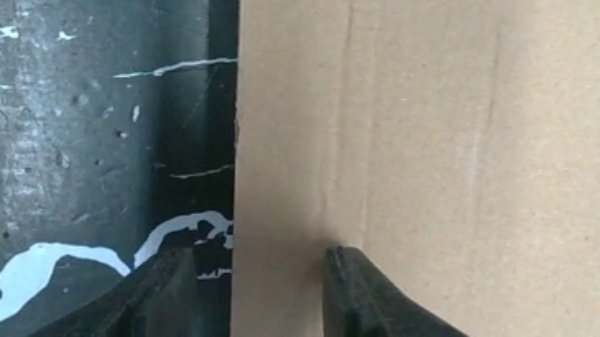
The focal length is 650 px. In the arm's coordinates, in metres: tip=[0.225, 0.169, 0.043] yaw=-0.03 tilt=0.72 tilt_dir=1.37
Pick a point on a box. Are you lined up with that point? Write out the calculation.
Box: pixel (526, 13)
Spot straight below the gripper: (251, 255)
Error right in the picture ~ 0.065 m
Error up in the picture ~ 0.057 m
Picture right, in the arm's axes = (cos(yaw), sin(yaw)) = (cos(-0.03), sin(-0.03)) = (1.000, -0.030)
Picture up, in the arm's axes = (-sin(yaw), cos(yaw)) = (0.030, 1.000)
Move = error right * picture right + error up * picture up = 0.065 * (1.000, -0.030) + 0.057 * (0.030, 1.000) = (0.067, 0.055) m
New position = tip + move = (0.225, 0.169) + (0.067, 0.055) = (0.292, 0.224) m
Length of the move = sqrt(0.067**2 + 0.055**2) = 0.087 m
Lined up (within 0.02 m)? 0.087 >= 0.02, so no
